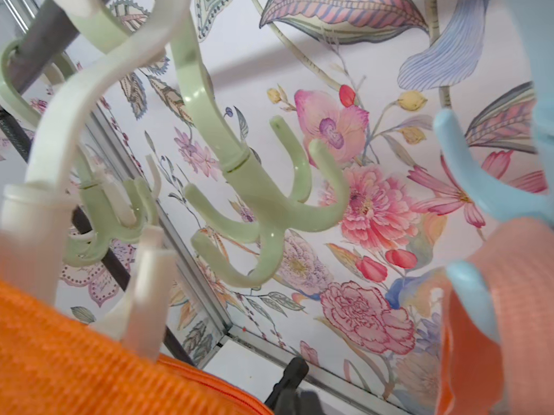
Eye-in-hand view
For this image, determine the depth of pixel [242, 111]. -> ~0.428 m
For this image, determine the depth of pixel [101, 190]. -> ~0.233 m
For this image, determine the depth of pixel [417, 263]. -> ~0.372 m
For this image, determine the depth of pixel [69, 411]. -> ~0.061 m
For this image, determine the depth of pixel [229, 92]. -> ~0.425 m
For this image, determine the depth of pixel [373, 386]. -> ~0.571 m
